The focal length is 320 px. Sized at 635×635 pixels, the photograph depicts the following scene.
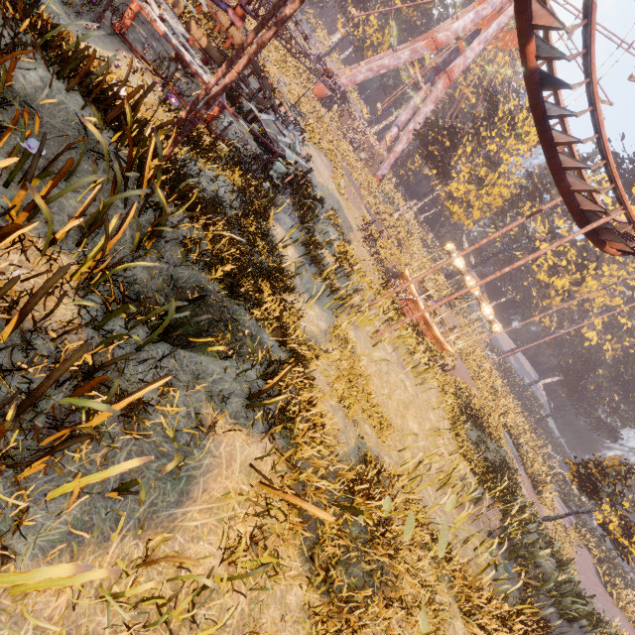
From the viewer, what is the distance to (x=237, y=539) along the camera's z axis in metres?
3.95

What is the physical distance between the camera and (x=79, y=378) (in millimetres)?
3096

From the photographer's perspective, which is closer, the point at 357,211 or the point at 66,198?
the point at 66,198

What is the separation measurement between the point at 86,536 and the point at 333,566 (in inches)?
149

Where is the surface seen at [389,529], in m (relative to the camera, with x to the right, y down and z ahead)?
(1.30, 3.83, 5.73)

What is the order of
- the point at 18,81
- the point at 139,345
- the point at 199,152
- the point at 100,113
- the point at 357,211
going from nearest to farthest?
the point at 139,345 < the point at 18,81 < the point at 100,113 < the point at 199,152 < the point at 357,211

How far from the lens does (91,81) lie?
5301mm

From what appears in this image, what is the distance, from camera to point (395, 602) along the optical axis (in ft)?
17.1

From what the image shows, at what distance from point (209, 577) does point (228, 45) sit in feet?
73.1

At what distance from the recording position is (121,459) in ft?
10.9

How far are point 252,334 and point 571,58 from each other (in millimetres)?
10118

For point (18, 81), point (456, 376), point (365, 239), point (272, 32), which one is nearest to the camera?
point (18, 81)

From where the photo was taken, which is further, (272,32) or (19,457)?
(272,32)

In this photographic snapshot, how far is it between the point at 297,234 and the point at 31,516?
11.9 m

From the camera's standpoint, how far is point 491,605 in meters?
7.22

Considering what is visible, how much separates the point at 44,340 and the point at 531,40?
1206 cm

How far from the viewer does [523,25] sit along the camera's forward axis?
7797 millimetres

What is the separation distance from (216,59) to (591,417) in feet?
206

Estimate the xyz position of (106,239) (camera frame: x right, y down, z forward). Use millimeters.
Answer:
(-2246, -830, 3383)

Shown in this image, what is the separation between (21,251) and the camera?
341 centimetres

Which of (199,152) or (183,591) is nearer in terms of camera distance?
(183,591)

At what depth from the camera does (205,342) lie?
19.4ft

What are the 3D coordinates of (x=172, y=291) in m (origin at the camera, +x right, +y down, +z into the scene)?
(-2.38, -0.43, 5.21)
